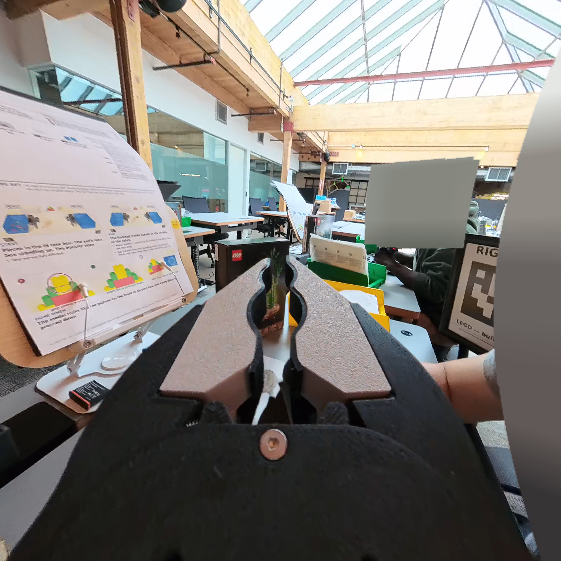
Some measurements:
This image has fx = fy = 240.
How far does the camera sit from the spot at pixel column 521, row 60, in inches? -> 185.8 in
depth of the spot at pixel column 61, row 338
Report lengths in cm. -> 33.3 cm
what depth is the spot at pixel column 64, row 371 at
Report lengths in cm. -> 47.4 cm
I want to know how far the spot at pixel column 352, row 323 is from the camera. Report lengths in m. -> 0.086 m
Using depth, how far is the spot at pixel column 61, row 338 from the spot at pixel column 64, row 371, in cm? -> 21.5 cm
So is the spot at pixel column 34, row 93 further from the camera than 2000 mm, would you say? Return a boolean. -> true
